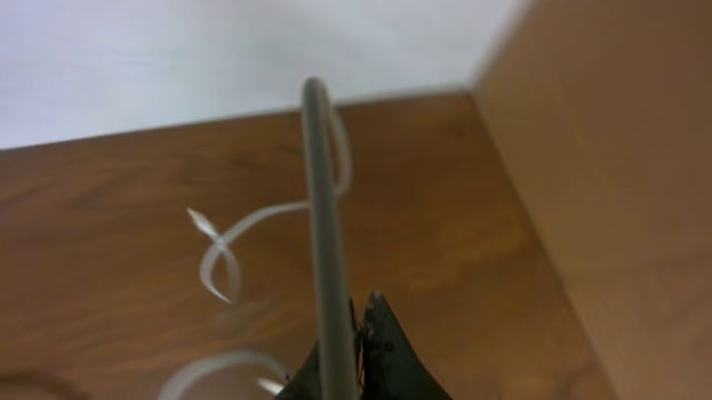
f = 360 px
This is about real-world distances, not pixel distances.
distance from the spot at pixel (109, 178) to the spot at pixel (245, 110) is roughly 0.224m
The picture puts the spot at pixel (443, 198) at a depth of 0.618m.
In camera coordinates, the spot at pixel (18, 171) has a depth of 0.511m.
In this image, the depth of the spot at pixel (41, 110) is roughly 0.458m.
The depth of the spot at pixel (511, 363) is 0.531m.
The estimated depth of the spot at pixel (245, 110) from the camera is 0.585m.
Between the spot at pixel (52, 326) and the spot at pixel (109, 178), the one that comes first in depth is the spot at pixel (52, 326).
